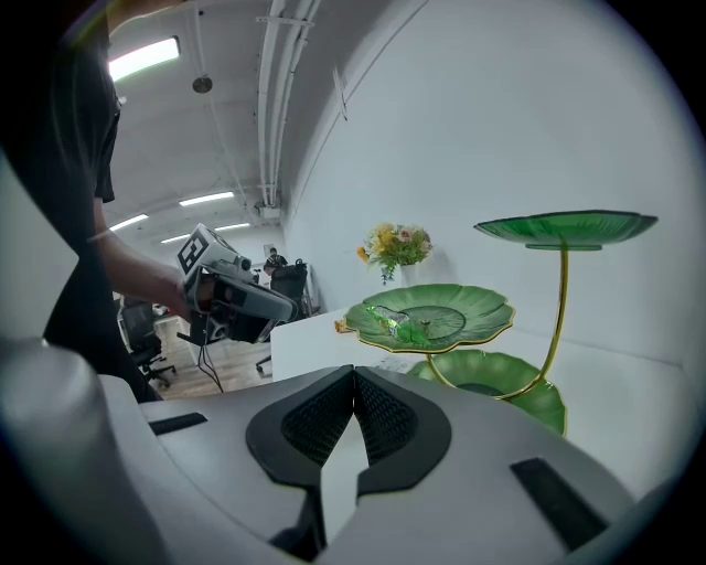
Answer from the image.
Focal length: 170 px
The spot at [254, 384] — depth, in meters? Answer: 1.315
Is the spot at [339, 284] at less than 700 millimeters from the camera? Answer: no
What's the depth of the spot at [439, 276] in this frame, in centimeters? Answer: 59.9
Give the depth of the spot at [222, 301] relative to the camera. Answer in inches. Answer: 7.0
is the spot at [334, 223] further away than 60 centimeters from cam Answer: yes
